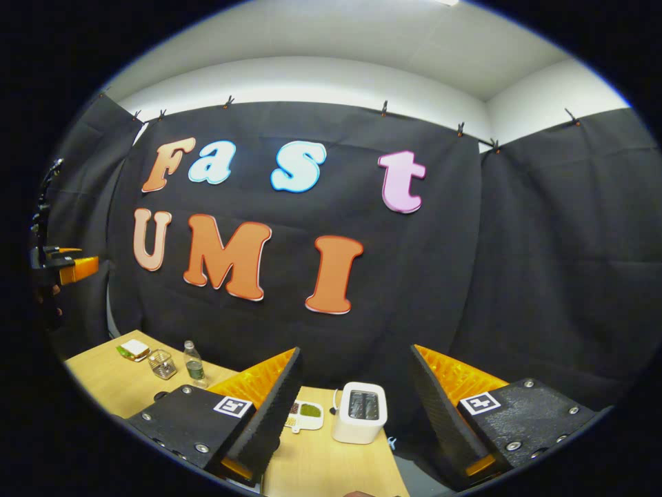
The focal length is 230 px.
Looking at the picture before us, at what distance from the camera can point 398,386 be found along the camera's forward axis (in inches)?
31.17

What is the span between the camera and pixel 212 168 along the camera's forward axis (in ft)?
2.263

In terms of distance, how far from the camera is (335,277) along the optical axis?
736mm

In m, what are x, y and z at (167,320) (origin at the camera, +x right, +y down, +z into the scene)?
(-0.704, 0.318, 0.728)

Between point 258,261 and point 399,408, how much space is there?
0.909 metres

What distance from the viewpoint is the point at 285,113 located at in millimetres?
687

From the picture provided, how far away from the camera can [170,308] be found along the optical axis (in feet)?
2.376

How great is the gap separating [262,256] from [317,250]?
0.182m

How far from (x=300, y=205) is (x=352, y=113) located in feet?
1.437

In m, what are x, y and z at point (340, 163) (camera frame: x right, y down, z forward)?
(0.028, -0.324, 0.719)

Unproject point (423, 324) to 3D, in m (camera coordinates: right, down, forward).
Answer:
(0.351, 0.321, 0.773)

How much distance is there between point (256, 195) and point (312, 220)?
211 mm

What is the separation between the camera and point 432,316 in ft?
2.531

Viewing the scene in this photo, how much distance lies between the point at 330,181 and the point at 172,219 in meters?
0.597

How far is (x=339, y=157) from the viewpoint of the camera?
717 mm

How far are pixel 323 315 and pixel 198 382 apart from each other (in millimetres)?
504

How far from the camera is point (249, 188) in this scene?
2.324 feet

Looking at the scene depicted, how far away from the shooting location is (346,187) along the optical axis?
0.720 meters
